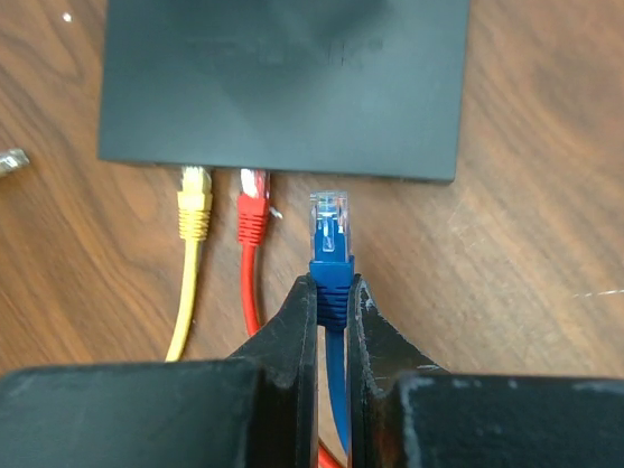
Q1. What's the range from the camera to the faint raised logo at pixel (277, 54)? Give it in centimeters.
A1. About 18.6 centimeters

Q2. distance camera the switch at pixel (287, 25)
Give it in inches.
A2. About 7.3 inches

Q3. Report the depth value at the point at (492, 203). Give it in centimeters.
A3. About 19.3 centimeters

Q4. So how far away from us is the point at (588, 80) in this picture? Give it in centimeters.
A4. About 18.3 centimeters

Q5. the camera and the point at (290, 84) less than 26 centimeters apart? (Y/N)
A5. Y

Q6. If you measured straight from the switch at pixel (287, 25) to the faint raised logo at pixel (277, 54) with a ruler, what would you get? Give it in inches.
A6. About 0.5 inches

